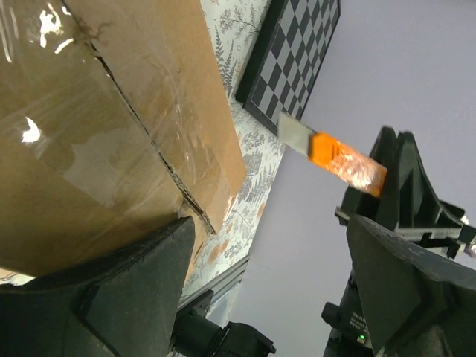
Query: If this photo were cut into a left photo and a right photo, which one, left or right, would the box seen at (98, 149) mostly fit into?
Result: Left.
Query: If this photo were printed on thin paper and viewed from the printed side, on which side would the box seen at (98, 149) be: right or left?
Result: Left.
